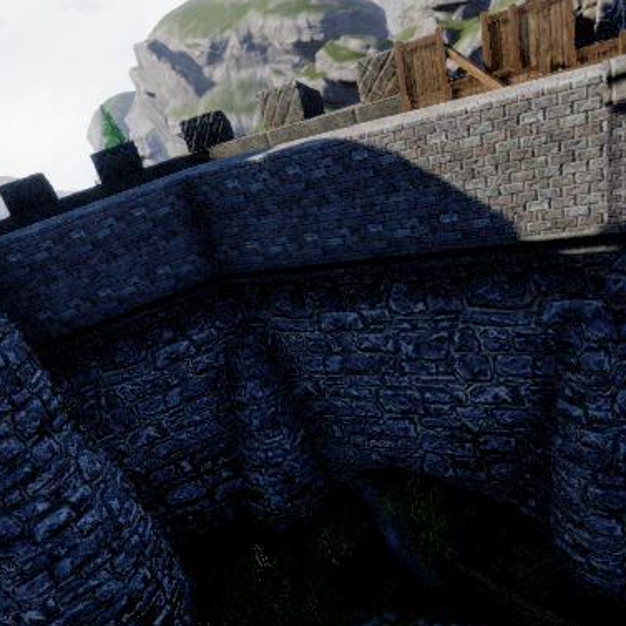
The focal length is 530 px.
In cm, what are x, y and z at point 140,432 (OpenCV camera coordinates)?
(-498, 343, 1454)

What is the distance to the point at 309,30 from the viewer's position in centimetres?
8308

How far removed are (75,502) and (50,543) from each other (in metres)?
0.97

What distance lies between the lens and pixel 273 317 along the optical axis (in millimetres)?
14186

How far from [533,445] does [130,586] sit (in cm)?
1008

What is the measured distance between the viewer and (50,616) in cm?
1089

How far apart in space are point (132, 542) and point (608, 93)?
503 inches

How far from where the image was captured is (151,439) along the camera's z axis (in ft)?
48.3

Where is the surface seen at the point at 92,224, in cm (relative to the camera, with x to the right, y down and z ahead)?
(-519, -204, 1199)

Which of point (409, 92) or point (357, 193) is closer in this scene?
point (357, 193)

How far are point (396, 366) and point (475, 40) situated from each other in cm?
6117

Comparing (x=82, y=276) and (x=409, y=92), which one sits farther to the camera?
(x=409, y=92)

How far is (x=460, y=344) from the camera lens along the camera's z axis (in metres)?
12.5

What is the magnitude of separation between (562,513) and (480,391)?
3.16m

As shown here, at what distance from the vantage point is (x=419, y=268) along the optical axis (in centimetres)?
1152

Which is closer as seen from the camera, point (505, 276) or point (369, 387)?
point (505, 276)

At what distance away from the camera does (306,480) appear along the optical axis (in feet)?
50.3

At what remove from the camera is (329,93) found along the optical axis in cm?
6642

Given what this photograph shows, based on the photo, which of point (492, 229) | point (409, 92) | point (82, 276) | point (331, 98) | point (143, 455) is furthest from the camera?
point (331, 98)

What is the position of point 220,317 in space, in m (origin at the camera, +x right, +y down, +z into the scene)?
(-2.61, 0.16, 14.37)

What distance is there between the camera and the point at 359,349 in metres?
13.6

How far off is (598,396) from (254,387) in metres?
8.05

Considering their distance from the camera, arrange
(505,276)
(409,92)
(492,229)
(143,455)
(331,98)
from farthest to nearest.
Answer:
(331,98) > (143,455) > (409,92) > (505,276) > (492,229)
